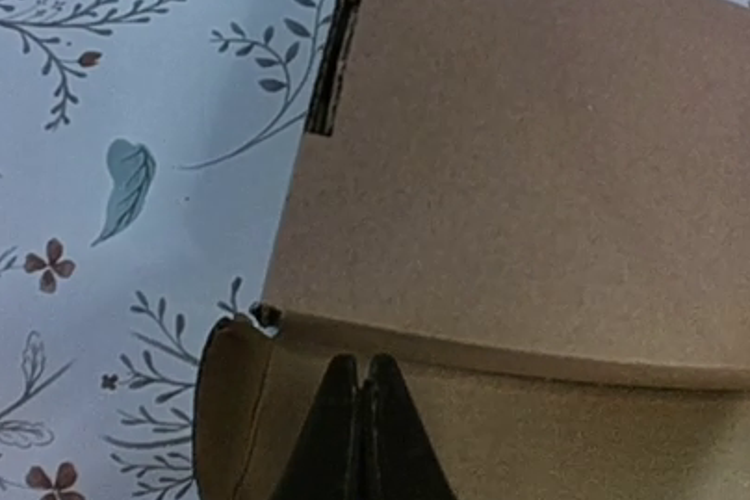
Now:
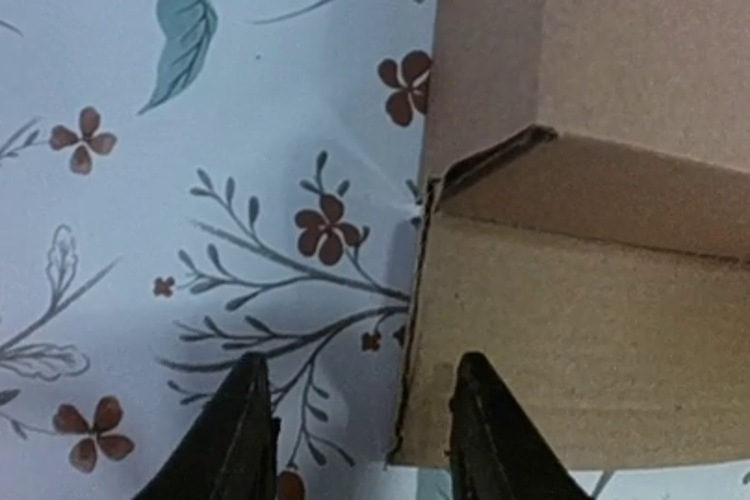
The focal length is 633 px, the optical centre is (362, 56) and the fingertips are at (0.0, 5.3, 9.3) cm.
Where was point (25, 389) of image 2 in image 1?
[5, 453]
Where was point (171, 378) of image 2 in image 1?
[113, 451]
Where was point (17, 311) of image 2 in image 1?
[0, 394]
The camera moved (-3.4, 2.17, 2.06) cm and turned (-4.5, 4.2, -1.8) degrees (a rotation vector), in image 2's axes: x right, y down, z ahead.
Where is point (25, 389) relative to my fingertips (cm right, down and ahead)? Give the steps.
In image 1: (5, 453)
Lens distortion: too large to triangulate
Depth ≈ 9.0 cm
Right of the camera ≈ -6.0 cm
Down from the camera ≈ 5.9 cm
From the fingertips = (right, down, depth) - fingertips = (-6.0, 5.9, 9.0) - (0.0, 5.3, 9.3) = (-6.0, 0.6, -0.3) cm
Between the fingers? no
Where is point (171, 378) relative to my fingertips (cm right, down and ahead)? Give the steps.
In image 1: (113, 451)
Lens distortion: too large to triangulate
Depth ≈ 9.8 cm
Right of the camera ≈ -3.3 cm
Down from the camera ≈ 5.6 cm
From the fingertips = (right, down, depth) - fingertips = (-3.3, 5.6, 9.8) - (0.0, 5.3, 9.3) = (-3.3, 0.3, 0.5) cm
Between the fingers? maybe
